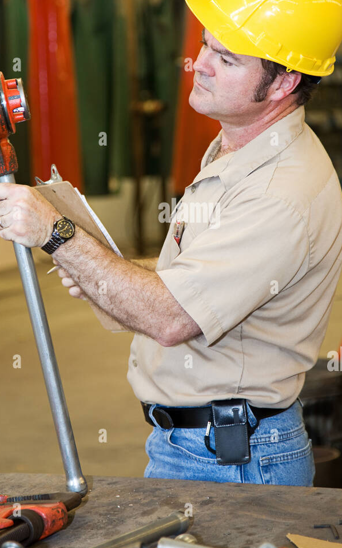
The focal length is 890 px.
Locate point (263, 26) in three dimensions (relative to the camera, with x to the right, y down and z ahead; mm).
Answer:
(196, -526, 1860)

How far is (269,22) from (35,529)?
3.65 ft

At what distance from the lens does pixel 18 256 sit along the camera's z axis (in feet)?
5.62

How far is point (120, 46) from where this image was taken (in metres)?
8.16

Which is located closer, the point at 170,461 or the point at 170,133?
the point at 170,461

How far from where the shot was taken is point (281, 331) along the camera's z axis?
1895mm

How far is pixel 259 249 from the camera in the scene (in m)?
1.73

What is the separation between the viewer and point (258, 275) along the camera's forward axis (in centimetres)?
173

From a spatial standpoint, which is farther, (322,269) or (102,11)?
(102,11)

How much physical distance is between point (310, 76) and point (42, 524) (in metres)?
1.12

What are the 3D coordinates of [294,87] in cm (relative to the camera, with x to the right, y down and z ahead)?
(27, -42, 195)

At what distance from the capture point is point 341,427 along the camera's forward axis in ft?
10.8

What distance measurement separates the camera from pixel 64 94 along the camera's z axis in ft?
24.2

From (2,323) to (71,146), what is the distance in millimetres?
1619

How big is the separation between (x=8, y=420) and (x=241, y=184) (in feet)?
11.3

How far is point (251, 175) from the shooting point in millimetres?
1858

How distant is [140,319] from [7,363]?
14.5ft

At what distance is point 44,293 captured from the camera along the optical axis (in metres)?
8.28

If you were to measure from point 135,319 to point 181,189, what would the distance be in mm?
6957

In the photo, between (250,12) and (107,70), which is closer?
(250,12)

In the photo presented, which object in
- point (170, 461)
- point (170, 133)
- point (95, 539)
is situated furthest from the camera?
point (170, 133)

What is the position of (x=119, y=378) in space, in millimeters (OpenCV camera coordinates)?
(-331, 670, 5710)

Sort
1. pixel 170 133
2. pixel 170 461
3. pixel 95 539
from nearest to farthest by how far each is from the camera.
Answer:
pixel 95 539 < pixel 170 461 < pixel 170 133
